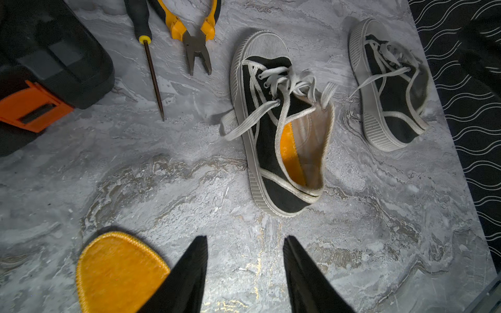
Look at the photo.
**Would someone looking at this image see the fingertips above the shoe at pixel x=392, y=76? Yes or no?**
No.

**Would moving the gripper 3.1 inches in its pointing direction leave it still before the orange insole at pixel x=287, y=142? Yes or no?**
Yes.

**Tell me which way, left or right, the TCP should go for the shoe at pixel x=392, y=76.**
Right, no doubt.

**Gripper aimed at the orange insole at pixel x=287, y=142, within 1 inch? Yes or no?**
No.

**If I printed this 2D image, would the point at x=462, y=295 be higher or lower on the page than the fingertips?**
In the 2D image, the point at x=462, y=295 appears lower than the fingertips.

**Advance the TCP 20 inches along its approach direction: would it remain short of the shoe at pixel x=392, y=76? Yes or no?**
No.

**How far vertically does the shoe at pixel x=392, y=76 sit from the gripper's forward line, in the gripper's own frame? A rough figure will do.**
Target offset 2 inches up.

